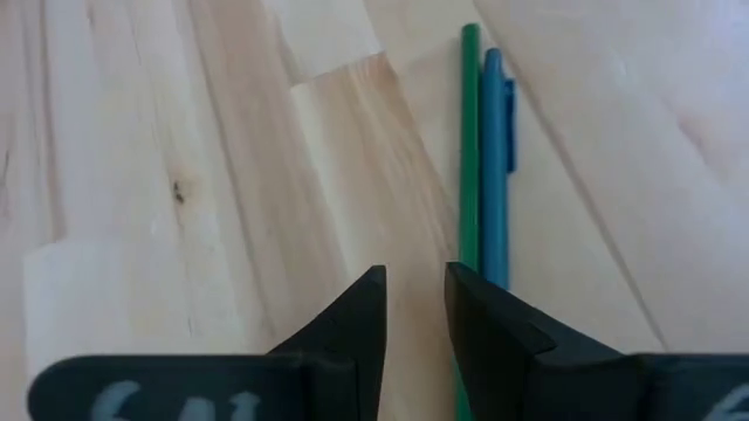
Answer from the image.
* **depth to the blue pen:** 0.135 m
